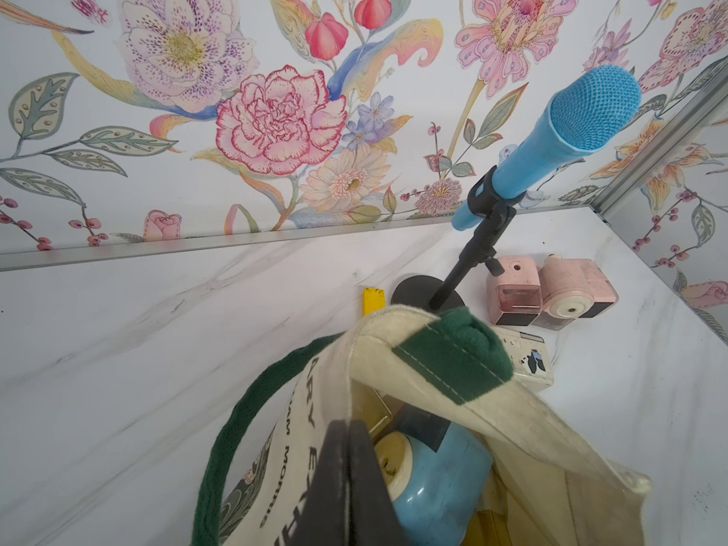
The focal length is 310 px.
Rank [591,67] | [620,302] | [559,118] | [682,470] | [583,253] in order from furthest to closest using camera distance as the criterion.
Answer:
[583,253] → [620,302] → [591,67] → [682,470] → [559,118]

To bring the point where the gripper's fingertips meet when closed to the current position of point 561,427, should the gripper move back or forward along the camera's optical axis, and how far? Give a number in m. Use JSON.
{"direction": "forward", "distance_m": 0.062}

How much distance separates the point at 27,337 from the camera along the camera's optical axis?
305 mm

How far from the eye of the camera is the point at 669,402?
45.2cm

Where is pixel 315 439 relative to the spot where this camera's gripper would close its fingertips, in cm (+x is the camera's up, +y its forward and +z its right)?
(-0.2, 0.2, -1.1)

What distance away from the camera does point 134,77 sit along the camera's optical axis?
10.98 inches

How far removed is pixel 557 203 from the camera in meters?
0.707

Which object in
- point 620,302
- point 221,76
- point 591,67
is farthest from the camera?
point 620,302

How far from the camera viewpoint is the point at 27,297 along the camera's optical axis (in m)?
0.327

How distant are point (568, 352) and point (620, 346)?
101 millimetres

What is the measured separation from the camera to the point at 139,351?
0.323 metres

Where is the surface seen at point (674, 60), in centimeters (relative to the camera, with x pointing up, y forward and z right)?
(31.1, 49.7, 48.5)

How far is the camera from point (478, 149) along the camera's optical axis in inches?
19.64

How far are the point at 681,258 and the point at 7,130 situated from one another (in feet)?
3.475

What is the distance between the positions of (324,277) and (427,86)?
0.880 ft

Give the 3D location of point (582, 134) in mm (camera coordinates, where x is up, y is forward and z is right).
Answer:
(87, 211, 146)

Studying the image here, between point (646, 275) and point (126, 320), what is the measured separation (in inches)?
33.70

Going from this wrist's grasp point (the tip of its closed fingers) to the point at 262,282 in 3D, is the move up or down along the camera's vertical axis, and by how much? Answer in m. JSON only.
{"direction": "up", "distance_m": 0.037}

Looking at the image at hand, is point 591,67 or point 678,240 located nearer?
point 591,67

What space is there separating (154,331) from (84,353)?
6.5 cm

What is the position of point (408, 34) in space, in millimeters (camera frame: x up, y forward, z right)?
(244, 333, 48)

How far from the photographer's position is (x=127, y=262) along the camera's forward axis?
1.238 ft

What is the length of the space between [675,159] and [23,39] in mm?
990

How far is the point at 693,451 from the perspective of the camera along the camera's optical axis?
1.369ft

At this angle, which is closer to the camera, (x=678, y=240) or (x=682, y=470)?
(x=682, y=470)

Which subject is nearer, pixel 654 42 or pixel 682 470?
pixel 682 470

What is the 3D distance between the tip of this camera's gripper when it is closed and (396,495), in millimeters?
142
